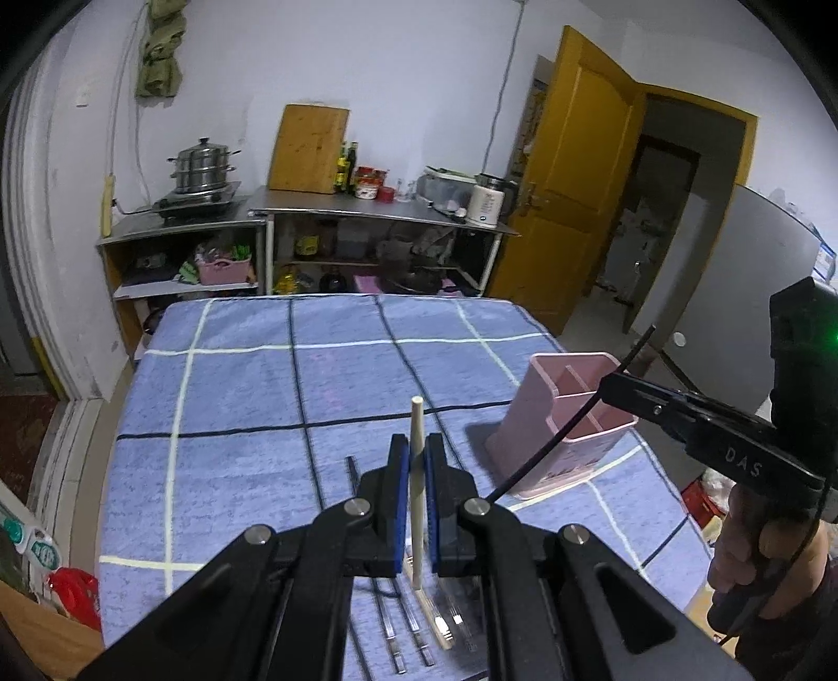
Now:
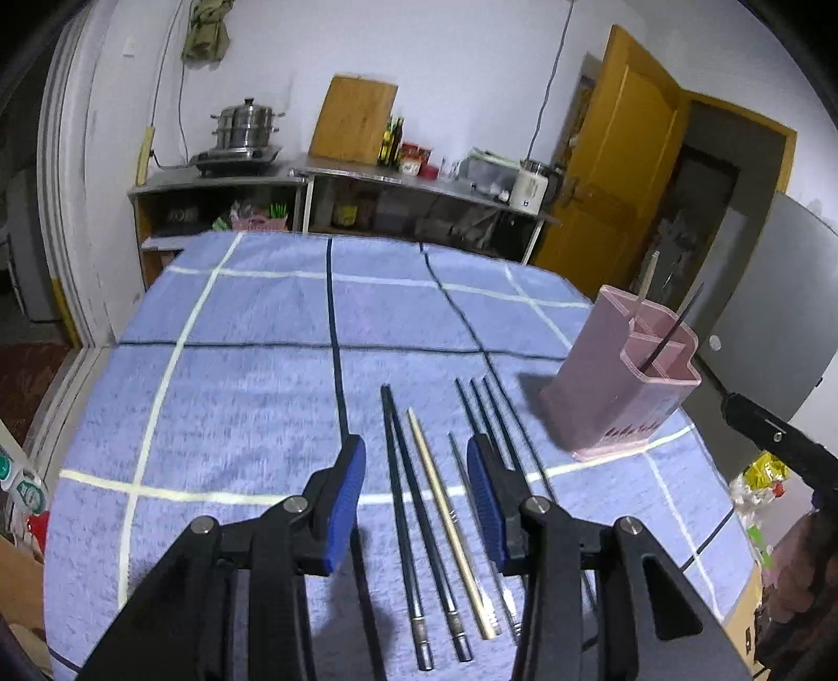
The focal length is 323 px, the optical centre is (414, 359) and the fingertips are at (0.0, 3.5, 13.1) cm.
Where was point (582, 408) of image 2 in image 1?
[524, 453]
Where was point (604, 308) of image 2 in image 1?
[534, 377]
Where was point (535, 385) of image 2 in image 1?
[483, 435]
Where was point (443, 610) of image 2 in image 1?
[409, 630]
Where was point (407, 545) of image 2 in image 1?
[378, 585]
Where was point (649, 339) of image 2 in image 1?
[581, 393]
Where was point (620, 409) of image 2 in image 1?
[551, 462]
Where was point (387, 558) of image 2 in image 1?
[365, 596]
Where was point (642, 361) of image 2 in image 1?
[574, 414]
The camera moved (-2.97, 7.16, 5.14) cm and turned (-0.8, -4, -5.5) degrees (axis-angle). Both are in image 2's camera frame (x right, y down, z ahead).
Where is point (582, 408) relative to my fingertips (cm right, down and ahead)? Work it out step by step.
Same point in image 1: (524, 453)
Lens distortion: too large to triangulate
Depth ≈ 27.4 cm
Right of the camera ≈ 15.9 cm
Down from the camera ≈ 4.6 cm
Offset = (right, down, depth) − fingertips = (15.9, 4.6, 27.4) − (0.0, 3.5, 13.1) = (15.9, 1.1, 14.3) cm
If I closed now, would that point be between the fingertips? no
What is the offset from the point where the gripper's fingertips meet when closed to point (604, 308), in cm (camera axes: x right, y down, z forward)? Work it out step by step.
Same point in image 1: (534, 377)
Lens distortion: too large to triangulate
Depth ≈ 25.1 cm
Right of the camera ≈ 17.0 cm
Down from the camera ≈ -4.6 cm
Offset = (right, down, depth) − fingertips = (17.0, -4.6, 25.1) − (0.0, 3.5, 13.1) = (17.0, -8.1, 12.0) cm
If I closed now, would that point be between the fingertips? no
